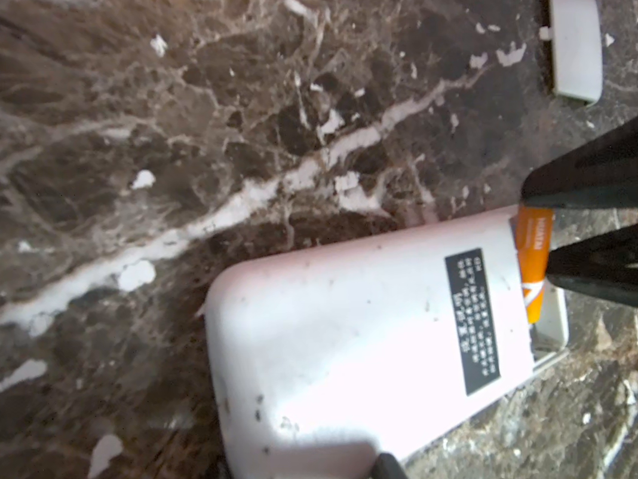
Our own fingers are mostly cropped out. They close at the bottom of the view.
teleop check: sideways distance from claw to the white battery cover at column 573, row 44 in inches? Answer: right by 4.9 in
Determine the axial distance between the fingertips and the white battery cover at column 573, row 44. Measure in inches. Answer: about 5.3 in
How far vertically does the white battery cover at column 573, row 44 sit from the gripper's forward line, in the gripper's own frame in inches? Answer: up by 3.2 in
